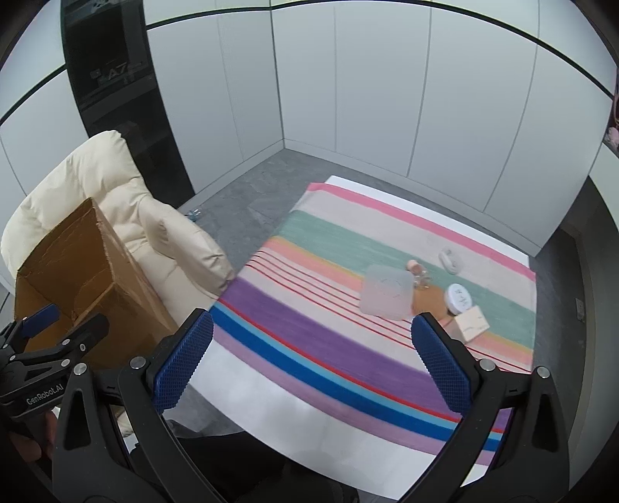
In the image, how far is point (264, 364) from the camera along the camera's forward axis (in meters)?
0.306

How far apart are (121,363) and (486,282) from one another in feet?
2.083

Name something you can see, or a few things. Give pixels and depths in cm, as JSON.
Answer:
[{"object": "adjacent bottle", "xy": [427, 296], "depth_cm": 34.5}, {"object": "round tin", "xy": [458, 298], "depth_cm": 32.8}]

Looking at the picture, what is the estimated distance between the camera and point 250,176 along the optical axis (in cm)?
142.9

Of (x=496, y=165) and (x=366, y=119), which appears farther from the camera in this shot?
(x=366, y=119)

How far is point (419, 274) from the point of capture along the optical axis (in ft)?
1.194

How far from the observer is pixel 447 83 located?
73.4 cm

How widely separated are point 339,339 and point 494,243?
0.411 m

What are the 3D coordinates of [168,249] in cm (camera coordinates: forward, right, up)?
(46.1, -31.3, -1.3)

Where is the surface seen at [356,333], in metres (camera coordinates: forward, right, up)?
(0.332, 0.069, -0.133)

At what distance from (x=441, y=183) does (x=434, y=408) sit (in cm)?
114.2

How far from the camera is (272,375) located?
11.61 inches

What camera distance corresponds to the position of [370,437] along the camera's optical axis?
9.01 inches

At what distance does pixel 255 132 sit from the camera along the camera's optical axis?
4.457ft

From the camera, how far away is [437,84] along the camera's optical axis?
2.516 ft

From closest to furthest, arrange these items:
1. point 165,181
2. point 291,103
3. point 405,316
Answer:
point 405,316 < point 165,181 < point 291,103

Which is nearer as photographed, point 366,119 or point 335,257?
point 335,257

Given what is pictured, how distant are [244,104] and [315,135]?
1.611ft
